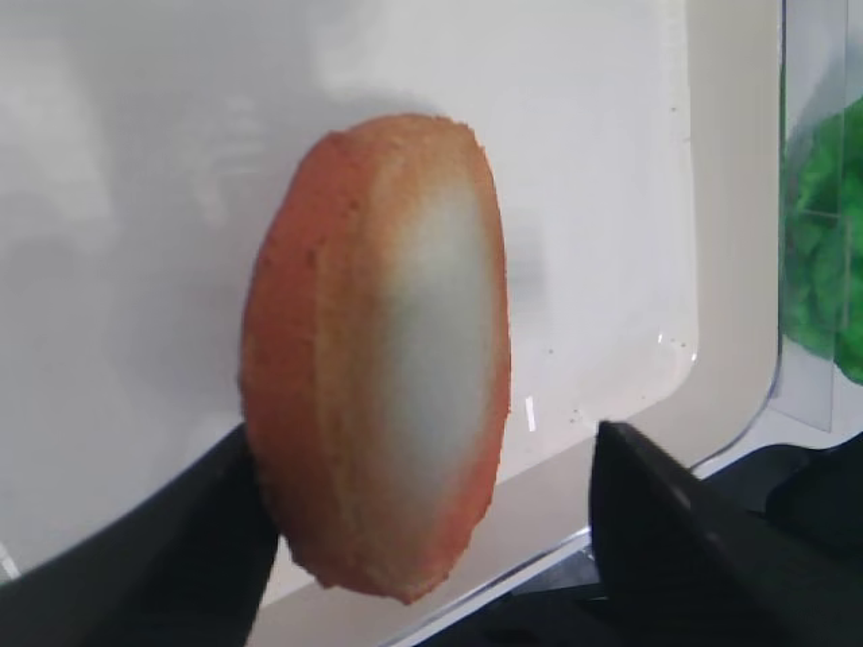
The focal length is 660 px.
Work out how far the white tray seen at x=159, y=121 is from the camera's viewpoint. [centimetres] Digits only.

13.7

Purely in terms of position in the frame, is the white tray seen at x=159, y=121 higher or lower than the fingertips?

higher

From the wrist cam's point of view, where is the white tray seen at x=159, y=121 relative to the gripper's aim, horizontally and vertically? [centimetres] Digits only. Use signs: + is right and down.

(-5.7, -5.3)

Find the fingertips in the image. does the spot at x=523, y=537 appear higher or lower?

lower

